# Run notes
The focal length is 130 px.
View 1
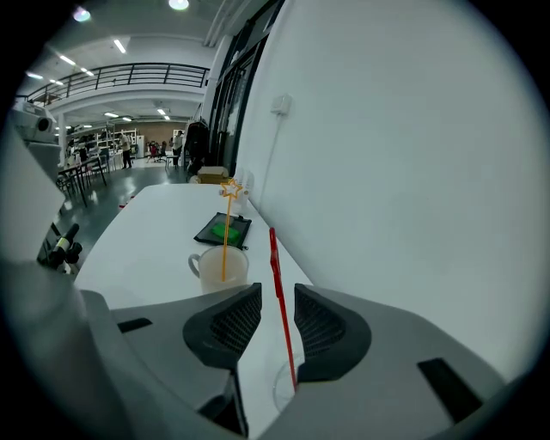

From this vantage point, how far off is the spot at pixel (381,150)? about 9.6 inches
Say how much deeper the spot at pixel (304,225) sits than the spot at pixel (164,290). about 10.9 inches
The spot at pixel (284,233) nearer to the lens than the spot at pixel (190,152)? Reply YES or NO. YES
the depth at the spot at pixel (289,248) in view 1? about 21.4 inches
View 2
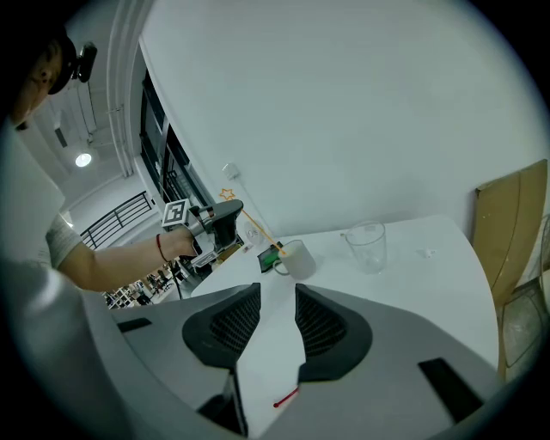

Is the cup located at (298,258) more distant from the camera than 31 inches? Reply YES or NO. NO
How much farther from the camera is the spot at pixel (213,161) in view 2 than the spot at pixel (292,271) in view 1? 18.9 inches
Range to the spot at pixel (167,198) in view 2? about 122.4 inches
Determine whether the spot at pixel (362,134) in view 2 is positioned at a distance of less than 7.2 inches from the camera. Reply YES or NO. NO
